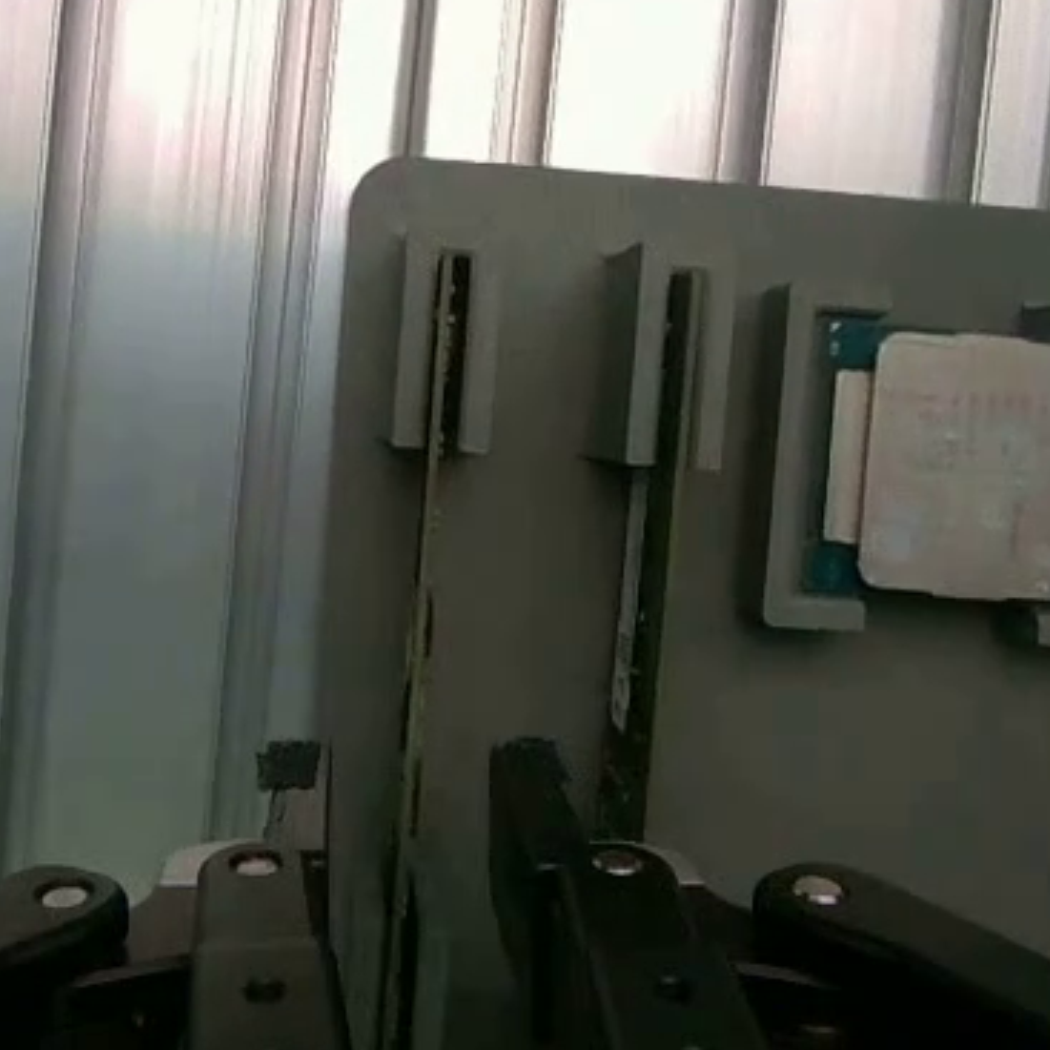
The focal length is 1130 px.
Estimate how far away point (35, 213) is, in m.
0.20
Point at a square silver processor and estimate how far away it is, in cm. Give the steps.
Location: (994, 430)
Endpoints: (972, 596), (1003, 338)
Size in pixels = sqrt((1003 - 972)^2 + (596 - 338)^2) = 260 px
Physical size ≈ 4.3 cm
Distance = focal length * physical size / size in pixels = 1130 * 4.3 / 260 = 18.7 cm
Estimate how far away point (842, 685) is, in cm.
19.7
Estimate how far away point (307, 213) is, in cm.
20.1
